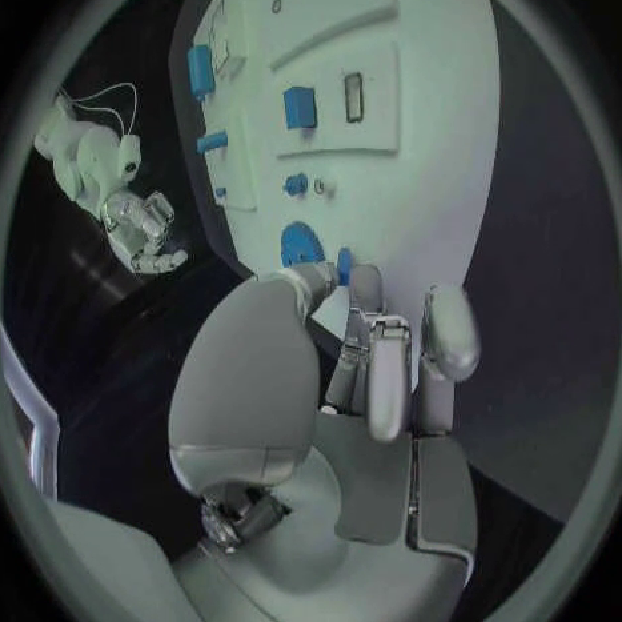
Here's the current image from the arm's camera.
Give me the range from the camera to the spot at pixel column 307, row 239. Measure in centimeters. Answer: 16.6
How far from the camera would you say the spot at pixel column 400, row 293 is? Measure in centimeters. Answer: 13.3
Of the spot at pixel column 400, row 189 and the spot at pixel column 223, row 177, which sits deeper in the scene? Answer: spot at pixel column 223, row 177
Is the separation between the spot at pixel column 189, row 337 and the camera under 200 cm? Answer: yep
